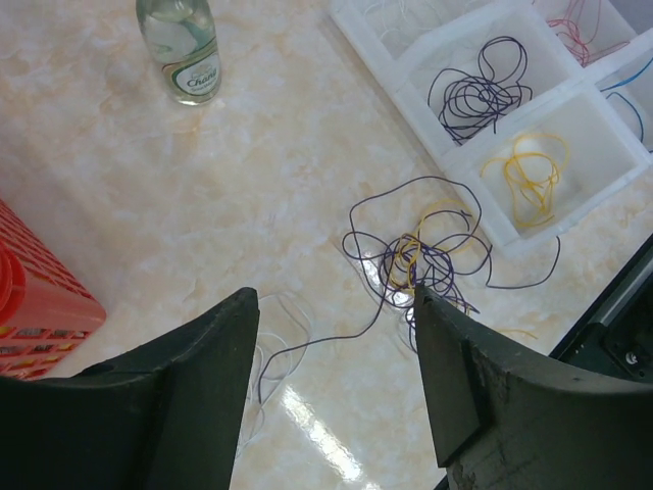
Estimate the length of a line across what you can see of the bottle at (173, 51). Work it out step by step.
Real span ≈ 6.0 cm
Opposite edges: (151, 55), (216, 45)
Apparent span = √((216 - 151)² + (55 - 45)²) = 66 px
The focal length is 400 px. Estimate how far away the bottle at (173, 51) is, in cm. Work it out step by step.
Distance = focal length · real span / apparent span = 400 · 6.0 / 66 = 36.4 cm
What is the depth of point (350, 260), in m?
0.434
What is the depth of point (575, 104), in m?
0.452
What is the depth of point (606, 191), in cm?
41.5
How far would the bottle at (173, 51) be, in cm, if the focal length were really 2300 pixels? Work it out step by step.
Distance = focal length · real span / apparent span = 2300 · 6.0 / 66 = 209.1 cm
